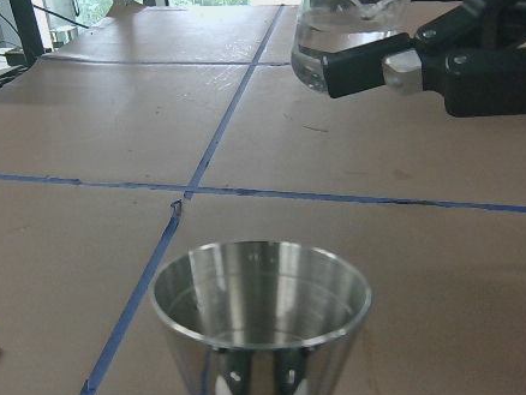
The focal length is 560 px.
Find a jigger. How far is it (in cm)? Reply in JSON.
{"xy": [275, 355], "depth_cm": 18.3}
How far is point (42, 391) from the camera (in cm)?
38.4
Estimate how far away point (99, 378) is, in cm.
39.1
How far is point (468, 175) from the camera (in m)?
0.58
